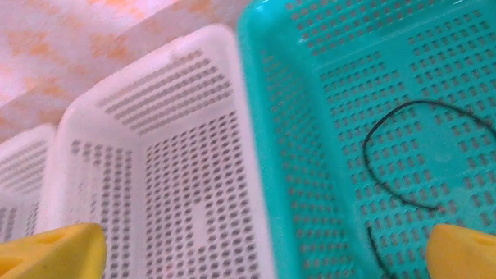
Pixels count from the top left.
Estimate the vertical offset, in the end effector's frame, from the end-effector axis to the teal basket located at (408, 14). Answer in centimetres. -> For the arm to point straight at the teal basket located at (408, 14), its up/down shift in the end effector's frame is 2.5 centimetres up.
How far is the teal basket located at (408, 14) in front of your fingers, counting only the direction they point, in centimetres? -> 27.5 centimetres ahead.
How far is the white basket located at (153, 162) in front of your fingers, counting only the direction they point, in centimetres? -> 30.1 centimetres ahead.
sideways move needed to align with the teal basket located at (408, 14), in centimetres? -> For the teal basket located at (408, 14): 14.8 centimetres to the right.
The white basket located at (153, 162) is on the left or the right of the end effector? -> That's left.
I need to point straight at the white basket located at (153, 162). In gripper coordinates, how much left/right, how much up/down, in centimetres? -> The alignment correction needed for the white basket located at (153, 162) in the tool frame is 15.5 centimetres to the left and 17.4 centimetres down.
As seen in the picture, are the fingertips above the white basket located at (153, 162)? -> No.
